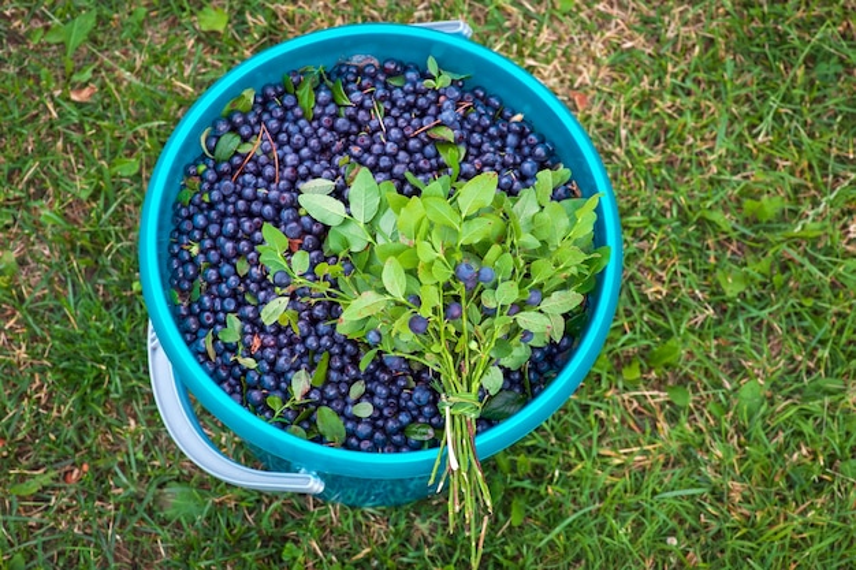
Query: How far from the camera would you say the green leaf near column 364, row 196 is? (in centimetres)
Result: 80.7 centimetres.
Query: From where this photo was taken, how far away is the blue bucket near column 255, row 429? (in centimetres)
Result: 83.9 centimetres.
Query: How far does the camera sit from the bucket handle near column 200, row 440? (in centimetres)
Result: 90.8 centimetres.
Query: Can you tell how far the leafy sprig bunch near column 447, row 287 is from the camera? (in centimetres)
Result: 81.9 centimetres.
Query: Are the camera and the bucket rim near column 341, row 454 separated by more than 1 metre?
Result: No.
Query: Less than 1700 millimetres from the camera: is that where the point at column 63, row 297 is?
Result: Yes.
